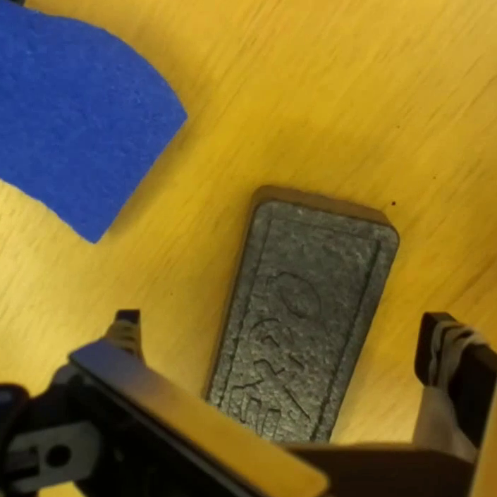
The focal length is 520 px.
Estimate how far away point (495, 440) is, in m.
0.09
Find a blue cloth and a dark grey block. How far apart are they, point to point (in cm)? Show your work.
Blue cloth: at (27, 98), depth ≈ 17.9 cm
Dark grey block: at (294, 316), depth ≈ 18.7 cm
Offset in the image plane ≈ 12.1 cm
Depth offset = 18.7 - 17.9 = 0.8 cm
Distance = sqrt(offset in the image plane^2 + depth offset^2) = sqrt(12.1^2 + 0.8^2) = 12.1 cm
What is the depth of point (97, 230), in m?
0.20
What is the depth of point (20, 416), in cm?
10.0
